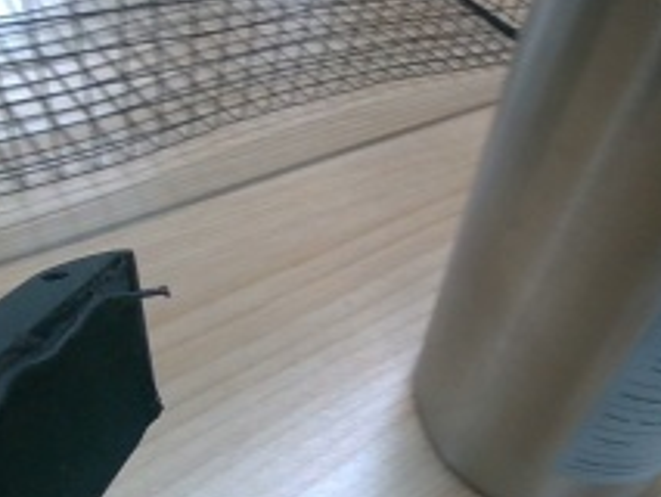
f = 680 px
The spot at (141,26) is how far from the camera, in cm? Answer: 35.9 centimeters.
The spot at (237,1) is how far from the camera, in cm? Answer: 38.9 centimeters.
The spot at (370,250) is how far from the camera, in cm? Answer: 26.0 centimeters.
The spot at (23,228) is how far from the camera, in cm? Answer: 25.4 centimeters.
The spot at (200,405) is how far from the camera, in cm? Answer: 20.7 centimeters.
The spot at (122,60) is how far from the camera, in cm? Answer: 33.6 centimeters.
